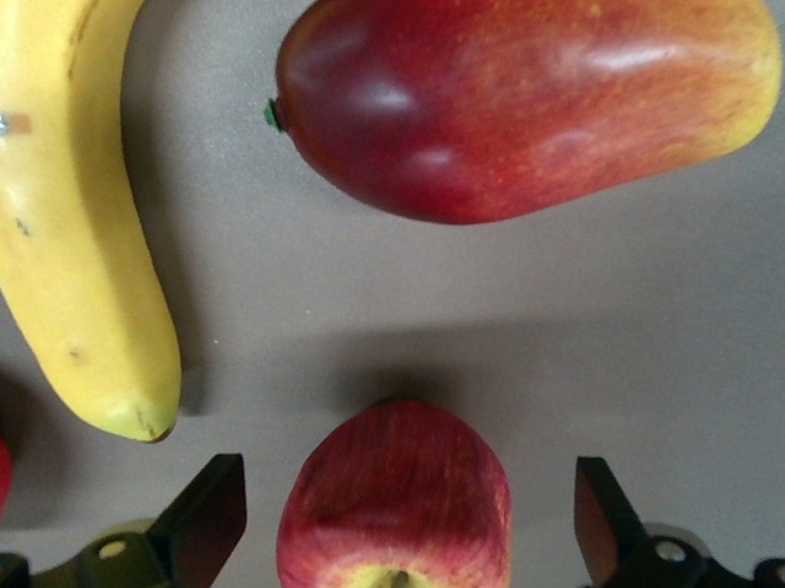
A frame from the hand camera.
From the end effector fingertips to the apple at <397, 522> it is 0.022 m.
